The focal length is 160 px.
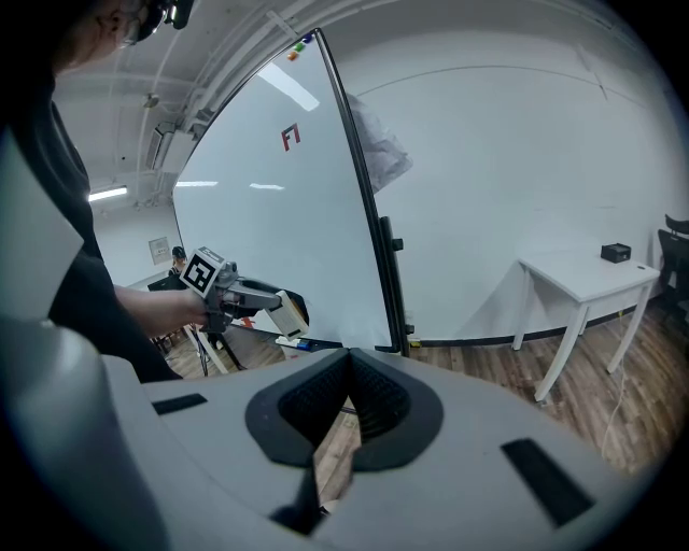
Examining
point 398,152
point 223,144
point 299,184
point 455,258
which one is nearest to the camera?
point 398,152

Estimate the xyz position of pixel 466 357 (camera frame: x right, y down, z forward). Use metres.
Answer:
(0.995, 0.714, 1.087)

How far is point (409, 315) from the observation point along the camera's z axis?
131.7 cm

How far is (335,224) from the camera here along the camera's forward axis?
1.133 feet

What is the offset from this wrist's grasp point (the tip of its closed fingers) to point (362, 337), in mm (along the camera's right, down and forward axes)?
(47, 123, 315)

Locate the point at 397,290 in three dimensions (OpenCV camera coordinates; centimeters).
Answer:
(10.6, 3.7, 33.3)

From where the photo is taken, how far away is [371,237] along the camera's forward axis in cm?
32.2

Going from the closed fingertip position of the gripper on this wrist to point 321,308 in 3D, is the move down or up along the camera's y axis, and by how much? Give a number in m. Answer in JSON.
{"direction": "down", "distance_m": 0.047}

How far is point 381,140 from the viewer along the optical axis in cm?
27.1

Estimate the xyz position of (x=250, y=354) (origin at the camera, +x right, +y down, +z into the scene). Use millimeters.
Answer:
(-1289, 1094, 1842)

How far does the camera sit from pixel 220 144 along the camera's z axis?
402mm

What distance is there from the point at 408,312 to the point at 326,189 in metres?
1.248

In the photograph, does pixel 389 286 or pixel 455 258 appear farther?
pixel 455 258

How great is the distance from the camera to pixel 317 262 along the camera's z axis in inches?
15.61

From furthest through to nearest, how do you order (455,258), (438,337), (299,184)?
(438,337), (455,258), (299,184)

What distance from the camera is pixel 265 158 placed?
354 millimetres

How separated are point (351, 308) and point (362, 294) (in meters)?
0.052

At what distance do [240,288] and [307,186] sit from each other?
260 mm

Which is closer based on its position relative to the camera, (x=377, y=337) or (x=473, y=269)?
(x=377, y=337)

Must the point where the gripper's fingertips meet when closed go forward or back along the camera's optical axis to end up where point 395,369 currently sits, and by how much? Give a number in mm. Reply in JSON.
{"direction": "back", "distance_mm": 28}

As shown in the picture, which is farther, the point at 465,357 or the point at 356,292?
the point at 465,357

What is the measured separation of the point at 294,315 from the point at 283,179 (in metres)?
0.327

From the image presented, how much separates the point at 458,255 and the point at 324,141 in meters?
1.122

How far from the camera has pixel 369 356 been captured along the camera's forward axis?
0.094 metres

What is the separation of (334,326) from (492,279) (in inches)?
48.33

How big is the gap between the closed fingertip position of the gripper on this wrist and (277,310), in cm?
24.9

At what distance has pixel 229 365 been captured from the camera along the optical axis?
1.701 metres
